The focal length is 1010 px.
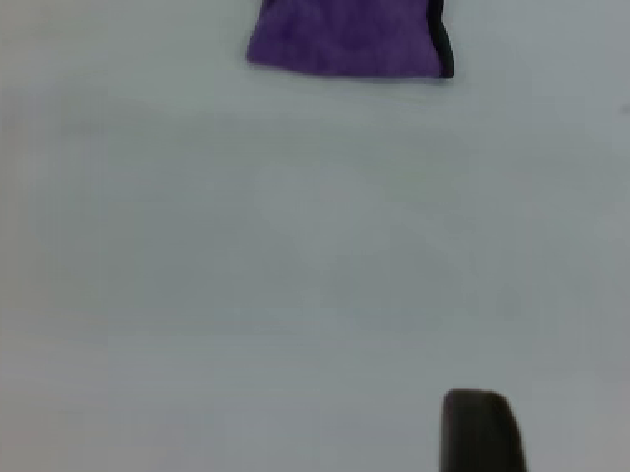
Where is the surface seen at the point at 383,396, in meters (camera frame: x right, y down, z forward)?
(0.033, 0.076, 0.485)

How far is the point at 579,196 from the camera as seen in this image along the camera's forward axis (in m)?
0.537

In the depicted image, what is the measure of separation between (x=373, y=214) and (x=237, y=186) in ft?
0.241

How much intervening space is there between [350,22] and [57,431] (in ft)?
0.890

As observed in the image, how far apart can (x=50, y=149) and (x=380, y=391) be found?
0.216 m

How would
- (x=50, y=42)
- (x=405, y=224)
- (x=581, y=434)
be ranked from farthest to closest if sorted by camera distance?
1. (x=50, y=42)
2. (x=405, y=224)
3. (x=581, y=434)

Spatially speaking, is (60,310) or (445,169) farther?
(445,169)

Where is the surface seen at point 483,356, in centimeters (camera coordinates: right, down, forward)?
(8.2, 5.9, 49.6)

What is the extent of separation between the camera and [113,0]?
0.583 meters

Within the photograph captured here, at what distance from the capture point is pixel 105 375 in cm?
48.4

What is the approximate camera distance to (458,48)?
0.578 metres

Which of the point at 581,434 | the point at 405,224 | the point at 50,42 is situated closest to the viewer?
the point at 581,434

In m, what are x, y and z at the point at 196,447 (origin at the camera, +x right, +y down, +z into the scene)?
(-0.055, 0.098, 0.471)

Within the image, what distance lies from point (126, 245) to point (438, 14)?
8.76 inches

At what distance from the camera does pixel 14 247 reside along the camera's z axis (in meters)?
0.511

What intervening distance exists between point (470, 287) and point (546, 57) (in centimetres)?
15.5

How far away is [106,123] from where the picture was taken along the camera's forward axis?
21.48 inches

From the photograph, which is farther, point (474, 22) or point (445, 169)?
point (474, 22)

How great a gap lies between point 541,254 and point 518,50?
0.426ft

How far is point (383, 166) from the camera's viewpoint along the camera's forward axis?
21.30 inches

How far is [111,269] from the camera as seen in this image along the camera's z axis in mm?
508

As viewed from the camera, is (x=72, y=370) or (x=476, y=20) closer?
(x=72, y=370)

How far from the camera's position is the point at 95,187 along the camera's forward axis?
52.8 centimetres
